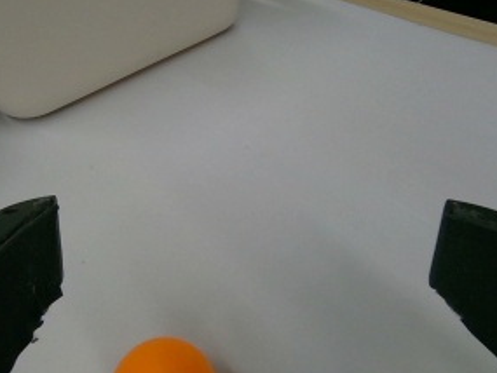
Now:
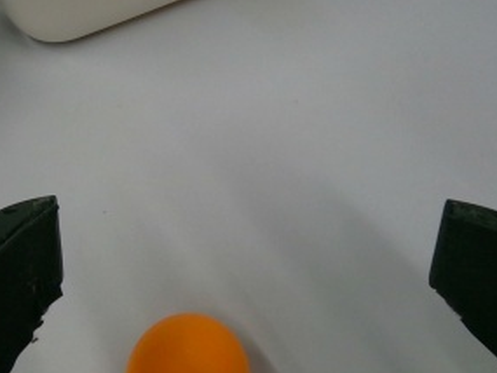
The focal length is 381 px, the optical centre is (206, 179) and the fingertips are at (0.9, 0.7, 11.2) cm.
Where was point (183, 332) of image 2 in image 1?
[160, 352]
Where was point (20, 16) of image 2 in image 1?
out of view
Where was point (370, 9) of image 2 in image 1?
[308, 65]
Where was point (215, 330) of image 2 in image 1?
[187, 347]
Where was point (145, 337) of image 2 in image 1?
[127, 358]
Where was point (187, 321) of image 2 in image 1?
[164, 343]
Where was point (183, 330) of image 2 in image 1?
[160, 350]
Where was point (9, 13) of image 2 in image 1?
out of view
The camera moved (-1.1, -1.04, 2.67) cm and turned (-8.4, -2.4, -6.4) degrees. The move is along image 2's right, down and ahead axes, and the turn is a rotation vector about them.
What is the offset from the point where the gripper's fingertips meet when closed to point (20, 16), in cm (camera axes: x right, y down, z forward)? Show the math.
Match in image 1: out of view, so can't triangulate
Estimated depth ≈ 24.0 cm
Right of the camera ≈ -11.9 cm
Down from the camera ≈ -10.4 cm
From the fingertips = (right, down, depth) - fingertips = (-11.9, -10.4, 24.0) - (0.9, 0.7, 11.2) = (-12.8, -11.1, 12.8) cm
Would closing now pinch that exact spot? no
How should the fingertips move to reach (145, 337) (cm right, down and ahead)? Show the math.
Match in image 1: (127, 358)
Lens distortion: small
With the camera's turn undone = (127, 358) rotated by (8.4, 2.4, 6.4) degrees = (132, 284)
Disparity in y = 284 - 337 = -53 px
Pixels from centre = 284 - 179 = 105 px
Depth = (focal length × move down - pixels from centre × move ahead) / disparity = (381 × (-1.04) - 105 × 2.67) / (-53) = (-396.24 - 280.35) / (-53) = -676.59 / (-53) = 12.8 cm
Right of the camera = (x - centre x) × depth / focal length = (145 - 206) × 12.8 / 381 = -2.0 cm
Down from the camera = (y - centre y) × depth / focal length = (337 - 179) × 12.8 / 381 = 5.3 cm
From the fingertips = (right, down, depth) - fingertips = (-2.0, 5.3, 12.8) - (0.9, 0.7, 11.2) = (-2.9, 4.6, 1.6) cm
Would closing now pinch that exact spot? no
